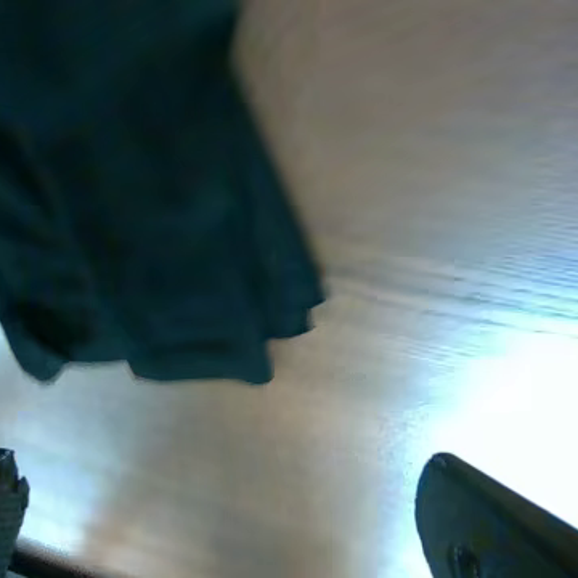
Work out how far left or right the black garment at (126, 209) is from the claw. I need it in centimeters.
5.1 centimeters left
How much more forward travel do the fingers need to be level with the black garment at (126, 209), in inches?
Approximately 7.8 inches
